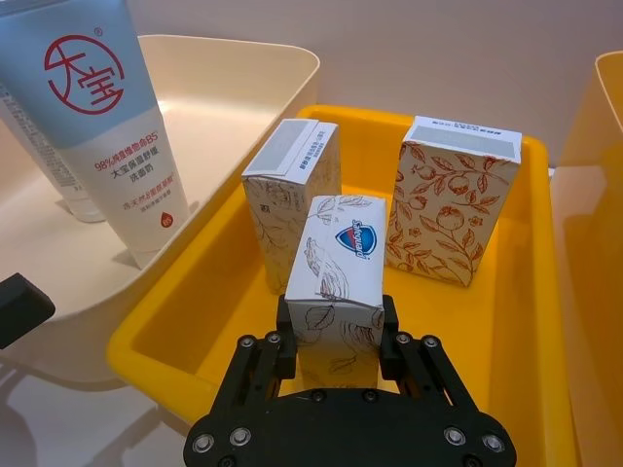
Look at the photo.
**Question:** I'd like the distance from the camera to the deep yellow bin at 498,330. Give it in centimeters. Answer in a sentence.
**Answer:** From where the picture was taken, the deep yellow bin at 498,330 is about 22.4 cm away.

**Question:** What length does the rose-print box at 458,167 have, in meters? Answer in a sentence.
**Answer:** Based on the photo, the length of the rose-print box at 458,167 is estimated at 0.103 m.

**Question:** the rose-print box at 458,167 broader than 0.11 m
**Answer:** no

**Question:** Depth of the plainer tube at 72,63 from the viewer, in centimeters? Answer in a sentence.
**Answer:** The depth of the plainer tube at 72,63 is 19.0 cm.

